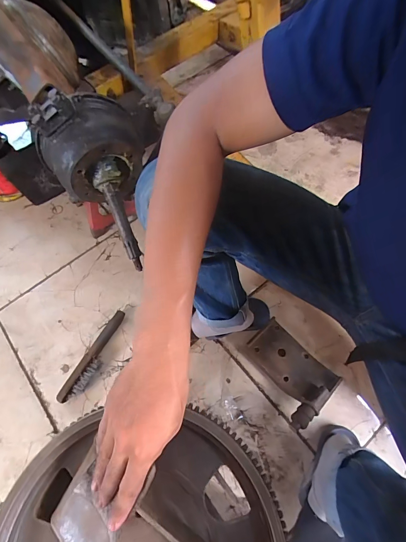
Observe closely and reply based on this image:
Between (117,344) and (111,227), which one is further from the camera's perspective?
(111,227)

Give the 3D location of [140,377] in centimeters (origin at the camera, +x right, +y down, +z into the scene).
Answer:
(-5.7, 9.7, 26.9)

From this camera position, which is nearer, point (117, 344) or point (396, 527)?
point (396, 527)

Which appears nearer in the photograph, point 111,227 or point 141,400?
point 141,400

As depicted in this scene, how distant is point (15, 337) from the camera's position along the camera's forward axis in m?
0.749

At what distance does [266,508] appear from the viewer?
317 mm

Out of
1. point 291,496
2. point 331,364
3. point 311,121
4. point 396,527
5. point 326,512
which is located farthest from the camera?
point 331,364

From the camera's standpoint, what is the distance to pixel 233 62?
259 millimetres

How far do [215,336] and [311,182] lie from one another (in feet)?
1.828

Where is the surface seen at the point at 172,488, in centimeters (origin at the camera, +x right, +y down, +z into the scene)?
(-3.6, 25.5, 34.5)

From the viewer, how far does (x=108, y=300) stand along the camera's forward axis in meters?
0.783

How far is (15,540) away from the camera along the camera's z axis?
32.5cm

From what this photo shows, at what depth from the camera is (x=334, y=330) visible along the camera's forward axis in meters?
0.717

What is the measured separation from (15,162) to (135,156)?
0.469 meters

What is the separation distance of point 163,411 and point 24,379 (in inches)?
23.64

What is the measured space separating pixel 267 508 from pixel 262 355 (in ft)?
1.230

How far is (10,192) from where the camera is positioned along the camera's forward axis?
894 mm

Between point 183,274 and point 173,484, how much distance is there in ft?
0.849

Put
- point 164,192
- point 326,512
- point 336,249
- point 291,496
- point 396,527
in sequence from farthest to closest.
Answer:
point 291,496 > point 326,512 > point 336,249 > point 396,527 > point 164,192

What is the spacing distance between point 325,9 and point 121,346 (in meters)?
0.703

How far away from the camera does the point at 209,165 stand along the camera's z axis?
28.5cm

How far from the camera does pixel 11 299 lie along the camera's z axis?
0.792m

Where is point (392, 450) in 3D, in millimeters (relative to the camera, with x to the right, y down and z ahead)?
(390, 368, 602)
